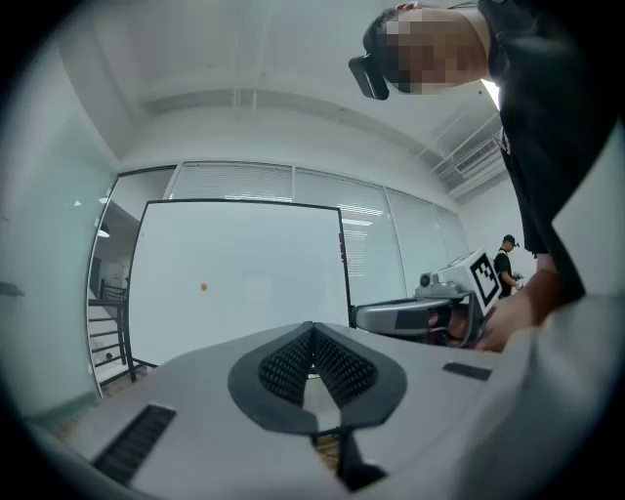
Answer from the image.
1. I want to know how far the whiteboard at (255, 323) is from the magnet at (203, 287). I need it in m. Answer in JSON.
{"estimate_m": 0.30}
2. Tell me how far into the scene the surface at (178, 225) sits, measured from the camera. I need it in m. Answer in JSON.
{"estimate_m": 0.62}
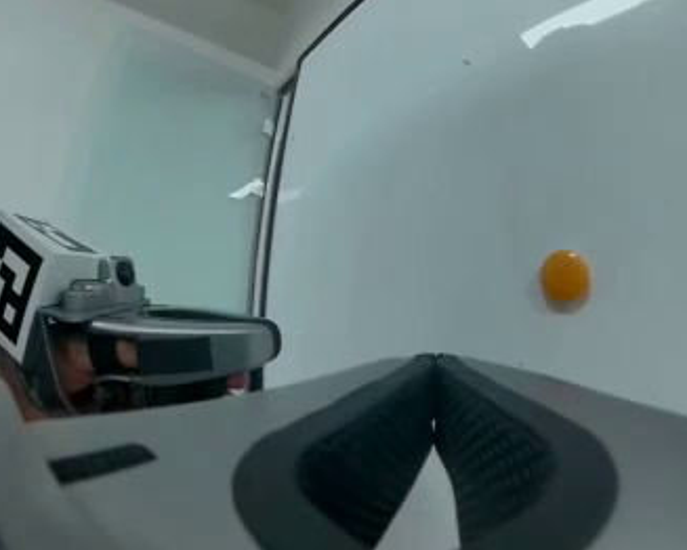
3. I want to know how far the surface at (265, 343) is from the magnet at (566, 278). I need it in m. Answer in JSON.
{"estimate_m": 0.18}
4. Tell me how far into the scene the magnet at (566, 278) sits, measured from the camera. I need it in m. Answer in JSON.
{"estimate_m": 0.16}
